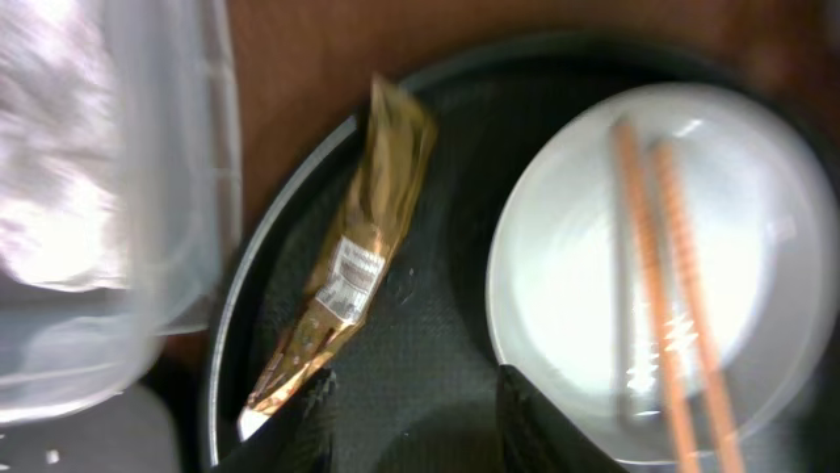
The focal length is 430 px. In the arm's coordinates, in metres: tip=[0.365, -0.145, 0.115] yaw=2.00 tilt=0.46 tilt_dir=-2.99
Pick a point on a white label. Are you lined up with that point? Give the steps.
White label: at (357, 264)
Spot straight below the gripper: (386, 300)
Offset right in the image ≈ -0.015 m
Offset up in the image ≈ 0.021 m
Image right, in the arm's axes = (cos(yaw), sin(yaw)) = (cos(2.00), sin(2.00)) = (-0.416, 0.909)
Image up, in the arm's axes = (-sin(yaw), cos(yaw)) = (-0.909, -0.416)
Move = offset right * image right + offset up * image up = -0.015 * (-0.416, 0.909) + 0.021 * (-0.909, -0.416) = (-0.013, -0.022) m
Target = tip + move = (0.365, -0.145) + (-0.013, -0.022) = (0.352, -0.167) m
Length of the move = sqrt((-0.013)^2 + (-0.022)^2) = 0.026 m
Lined up (within 0.02 m)? 0.026 >= 0.02, so no
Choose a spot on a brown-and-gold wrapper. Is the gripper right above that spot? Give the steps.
Brown-and-gold wrapper: at (369, 229)
Spot straight below the gripper: (386, 300)
Offset right in the image ≈ -0.010 m
Offset up in the image ≈ 0.036 m
Image right, in the arm's axes = (cos(yaw), sin(yaw)) = (cos(2.00), sin(2.00)) = (-0.416, 0.909)
Image up, in the arm's axes = (-sin(yaw), cos(yaw)) = (-0.909, -0.416)
Move = offset right * image right + offset up * image up = -0.010 * (-0.416, 0.909) + 0.036 * (-0.909, -0.416) = (-0.029, -0.024) m
Target = tip + move = (0.365, -0.145) + (-0.029, -0.024) = (0.336, -0.169) m
Length of the move = sqrt((-0.029)^2 + (-0.024)^2) = 0.038 m
Lined up (within 0.02 m)? 0.038 >= 0.02, so no
